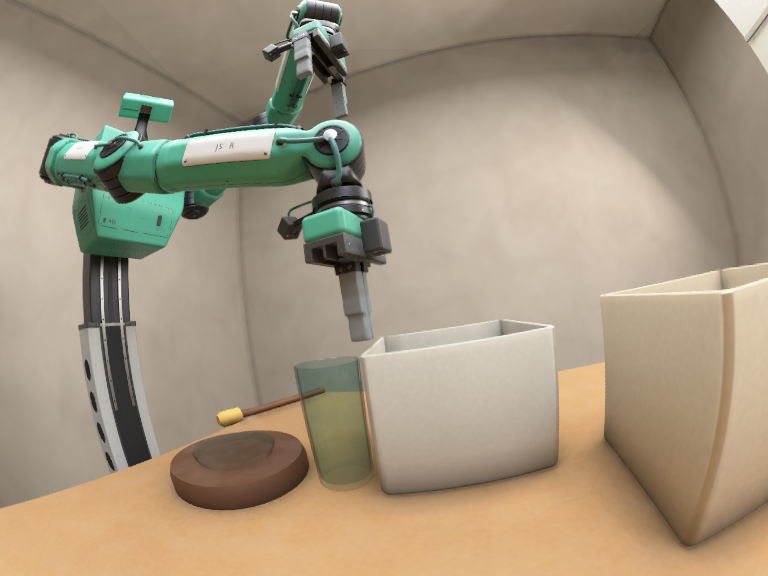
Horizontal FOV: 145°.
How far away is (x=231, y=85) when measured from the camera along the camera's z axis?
205.7cm

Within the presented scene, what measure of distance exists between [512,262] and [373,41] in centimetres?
204.9

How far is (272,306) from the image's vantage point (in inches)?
95.21

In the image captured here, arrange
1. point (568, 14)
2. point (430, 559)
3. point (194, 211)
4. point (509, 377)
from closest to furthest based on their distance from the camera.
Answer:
point (430, 559)
point (509, 377)
point (194, 211)
point (568, 14)

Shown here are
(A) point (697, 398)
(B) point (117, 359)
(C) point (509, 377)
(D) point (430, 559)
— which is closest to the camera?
(A) point (697, 398)

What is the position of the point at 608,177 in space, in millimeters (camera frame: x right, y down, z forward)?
(1579, -777, 1634)

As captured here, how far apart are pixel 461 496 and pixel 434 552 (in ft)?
0.279

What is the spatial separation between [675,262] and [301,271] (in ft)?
9.401

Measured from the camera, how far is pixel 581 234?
1.707 m

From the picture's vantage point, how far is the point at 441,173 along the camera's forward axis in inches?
79.42

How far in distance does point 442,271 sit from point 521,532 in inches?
73.66

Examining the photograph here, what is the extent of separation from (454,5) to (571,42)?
1111 millimetres

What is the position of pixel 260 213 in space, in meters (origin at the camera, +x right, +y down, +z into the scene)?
(-1.099, -0.663, 2.502)

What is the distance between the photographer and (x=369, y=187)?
85.92 inches

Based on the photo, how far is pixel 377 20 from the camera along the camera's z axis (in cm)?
167.1

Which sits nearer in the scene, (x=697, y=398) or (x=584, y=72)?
(x=697, y=398)

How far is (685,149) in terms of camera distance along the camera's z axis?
1.378m

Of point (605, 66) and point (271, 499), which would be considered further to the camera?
point (605, 66)

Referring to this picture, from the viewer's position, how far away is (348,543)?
0.197m

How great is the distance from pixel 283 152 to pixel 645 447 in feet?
1.539

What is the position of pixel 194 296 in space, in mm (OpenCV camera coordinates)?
(-1432, 64, 1993)

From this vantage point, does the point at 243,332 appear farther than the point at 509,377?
Yes

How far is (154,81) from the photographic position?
5.087 ft
